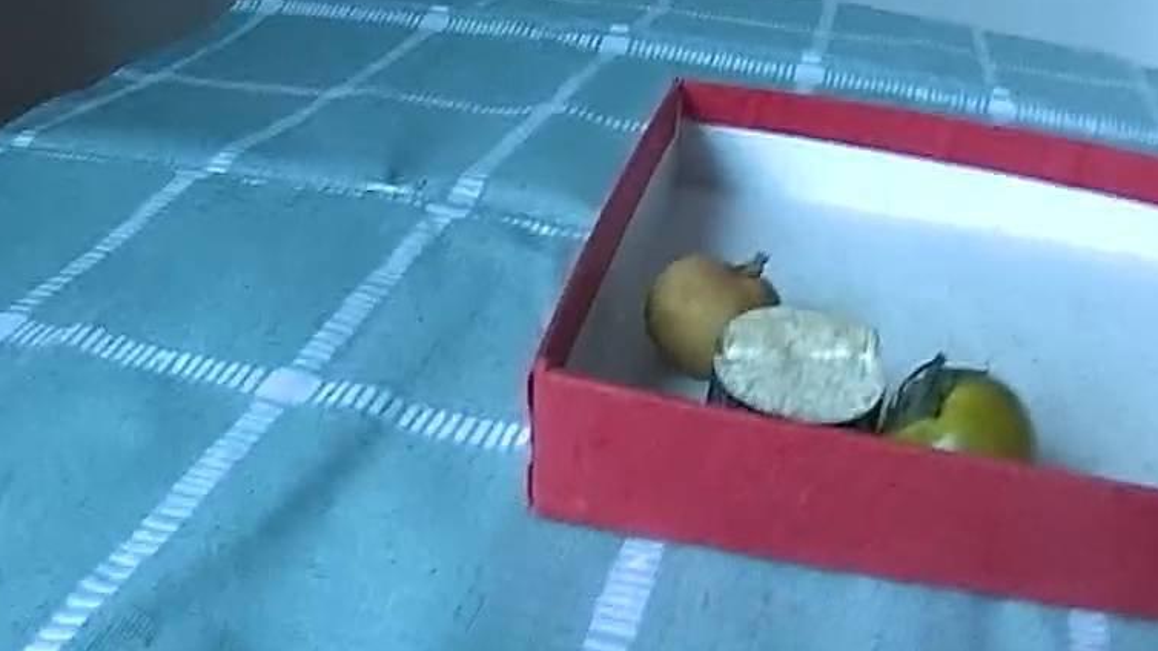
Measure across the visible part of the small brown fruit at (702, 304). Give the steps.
Real size ~ 2.7 cm
Edge pixels: (659, 352), (739, 265)
Size in pixels = sqrt((739 - 659)**2 + (352 - 265)**2) = 118 px
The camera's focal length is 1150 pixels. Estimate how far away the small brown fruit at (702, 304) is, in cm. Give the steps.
Depth = focal length * real size / size in pixels = 1150 * 2.7 / 118 = 26.3 cm
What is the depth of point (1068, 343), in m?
0.293
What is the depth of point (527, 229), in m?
0.341
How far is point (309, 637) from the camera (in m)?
0.195
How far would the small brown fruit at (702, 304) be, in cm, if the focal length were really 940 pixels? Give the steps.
Depth = focal length * real size / size in pixels = 940 * 2.7 / 118 = 21.5 cm
